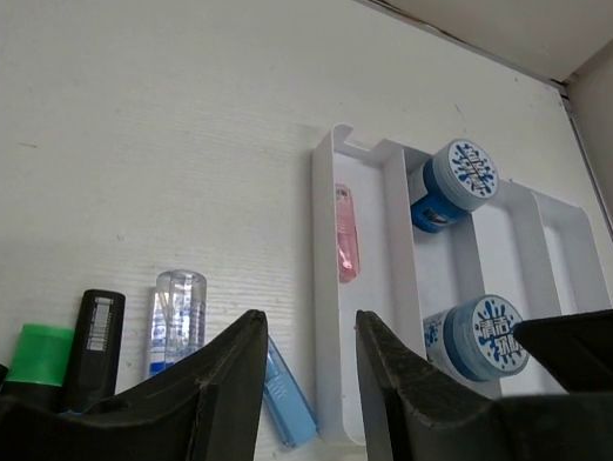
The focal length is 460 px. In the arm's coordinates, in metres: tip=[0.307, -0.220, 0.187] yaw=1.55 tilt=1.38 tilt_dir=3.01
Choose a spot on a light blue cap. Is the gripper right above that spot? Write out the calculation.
Light blue cap: at (287, 396)
Spot straight below the gripper: (180, 404)
Gap right in the picture ~ 0.067 m
Gap up in the picture ~ 0.008 m
Picture right, in the arm's axes = (cos(yaw), sin(yaw)) = (cos(1.55), sin(1.55)) = (0.021, 1.000)
Picture up, in the arm's axes = (-sin(yaw), cos(yaw)) = (-1.000, 0.021)
Move = gap right * picture right + gap up * picture up = 0.067 * (0.021, 1.000) + 0.008 * (-1.000, 0.021) = (-0.007, 0.067) m
Goal = tip + move = (0.307, -0.220) + (-0.007, 0.067) = (0.300, -0.153) m
Length of the move = sqrt((-0.007)**2 + 0.067**2) = 0.067 m
Lined up (within 0.02 m)? 0.067 >= 0.02, so no
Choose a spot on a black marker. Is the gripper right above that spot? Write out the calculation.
Black marker: at (96, 339)
Spot straight below the gripper: (180, 404)
Gap right in the picture ~ -0.056 m
Gap up in the picture ~ 0.030 m
Picture right, in the arm's axes = (cos(yaw), sin(yaw)) = (cos(1.55), sin(1.55)) = (0.021, 1.000)
Picture up, in the arm's axes = (-sin(yaw), cos(yaw)) = (-1.000, 0.021)
Move = gap right * picture right + gap up * picture up = -0.056 * (0.021, 1.000) + 0.030 * (-1.000, 0.021) = (-0.031, -0.055) m
Goal = tip + move = (0.307, -0.220) + (-0.031, -0.055) = (0.276, -0.275) m
Length of the move = sqrt((-0.031)**2 + (-0.055)**2) = 0.063 m
Lined up (within 0.02 m)? 0.063 >= 0.02, so no
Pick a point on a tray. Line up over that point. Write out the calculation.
Tray: at (361, 156)
Spot straight below the gripper: (180, 404)
Gap right in the picture ~ 0.137 m
Gap up in the picture ~ 0.244 m
Picture right, in the arm's axes = (cos(yaw), sin(yaw)) = (cos(1.55), sin(1.55)) = (0.021, 1.000)
Picture up, in the arm's axes = (-sin(yaw), cos(yaw)) = (-1.000, 0.021)
Move = gap right * picture right + gap up * picture up = 0.137 * (0.021, 1.000) + 0.244 * (-1.000, 0.021) = (-0.241, 0.142) m
Goal = tip + move = (0.307, -0.220) + (-0.241, 0.142) = (0.066, -0.078) m
Length of the move = sqrt((-0.241)**2 + 0.142**2) = 0.280 m
Lined up to begin with (within 0.02 m)? 0.280 >= 0.02, so no
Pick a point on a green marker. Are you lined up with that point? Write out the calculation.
Green marker: at (32, 356)
Spot straight below the gripper: (180, 404)
Gap right in the picture ~ -0.085 m
Gap up in the picture ~ 0.015 m
Picture right, in the arm's axes = (cos(yaw), sin(yaw)) = (cos(1.55), sin(1.55)) = (0.021, 1.000)
Picture up, in the arm's axes = (-sin(yaw), cos(yaw)) = (-1.000, 0.021)
Move = gap right * picture right + gap up * picture up = -0.085 * (0.021, 1.000) + 0.015 * (-1.000, 0.021) = (-0.017, -0.085) m
Goal = tip + move = (0.307, -0.220) + (-0.017, -0.085) = (0.290, -0.305) m
Length of the move = sqrt((-0.017)**2 + (-0.085)**2) = 0.087 m
Lined up (within 0.02 m)? 0.087 >= 0.02, so no
